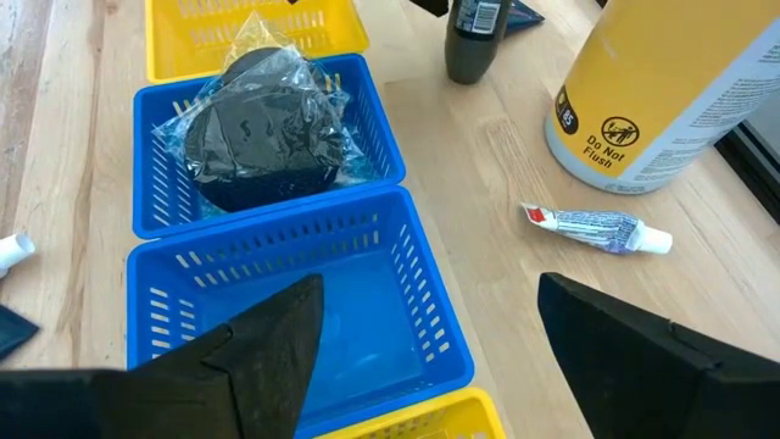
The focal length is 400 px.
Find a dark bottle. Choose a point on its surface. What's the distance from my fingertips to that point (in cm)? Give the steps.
Where the fingertips would meet: at (429, 289), depth ≈ 10.9 cm
Dark bottle: at (467, 43), depth ≈ 30.7 cm
Ahead = object depth − fingertip depth = 30.7 − 10.9 = 19.8 cm
Right of the fingertips ≈ 4.9 cm
Down from the fingertips ≈ -15.9 cm
Distance = √(ahead² + right² + down²) = √(19.8² + 4.9² + (-15.9)²) = 25.9 cm
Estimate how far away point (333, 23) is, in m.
0.347
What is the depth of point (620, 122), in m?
0.250
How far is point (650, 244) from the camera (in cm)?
26.4
